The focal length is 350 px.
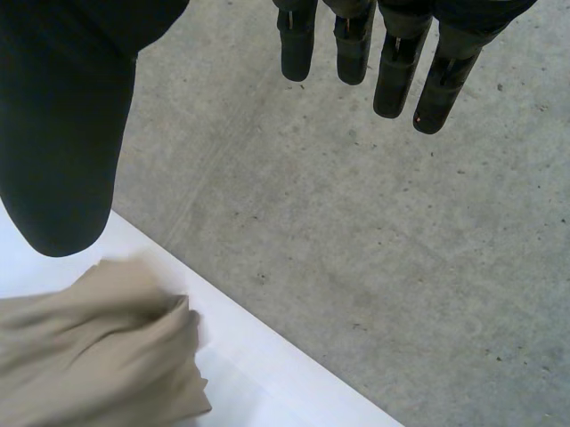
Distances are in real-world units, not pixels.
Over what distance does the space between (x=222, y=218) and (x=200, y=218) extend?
0.153 ft

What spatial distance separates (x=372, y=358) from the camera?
670 millimetres

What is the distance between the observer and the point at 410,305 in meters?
0.647

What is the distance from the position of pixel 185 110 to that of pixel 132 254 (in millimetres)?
305

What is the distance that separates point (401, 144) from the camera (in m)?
0.628

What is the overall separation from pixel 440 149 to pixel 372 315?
327 millimetres

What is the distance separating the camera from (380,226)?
647 mm

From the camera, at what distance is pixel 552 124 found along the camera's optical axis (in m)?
0.574

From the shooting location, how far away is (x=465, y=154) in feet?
1.990

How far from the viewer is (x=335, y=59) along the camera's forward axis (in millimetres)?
641

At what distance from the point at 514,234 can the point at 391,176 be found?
0.230m

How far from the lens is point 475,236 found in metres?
0.614

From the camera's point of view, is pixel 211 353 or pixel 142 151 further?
pixel 142 151

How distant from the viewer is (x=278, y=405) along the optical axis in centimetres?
54.5

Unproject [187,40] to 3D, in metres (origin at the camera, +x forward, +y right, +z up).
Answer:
(0.698, -0.189, 0.341)

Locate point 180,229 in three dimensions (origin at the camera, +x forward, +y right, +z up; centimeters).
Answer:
(73.2, -21.2, -3.8)

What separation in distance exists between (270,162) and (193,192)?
17.2 cm

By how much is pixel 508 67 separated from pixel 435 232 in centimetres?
30.2

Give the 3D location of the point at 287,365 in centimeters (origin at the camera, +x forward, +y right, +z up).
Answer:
(63.9, 1.0, -28.3)
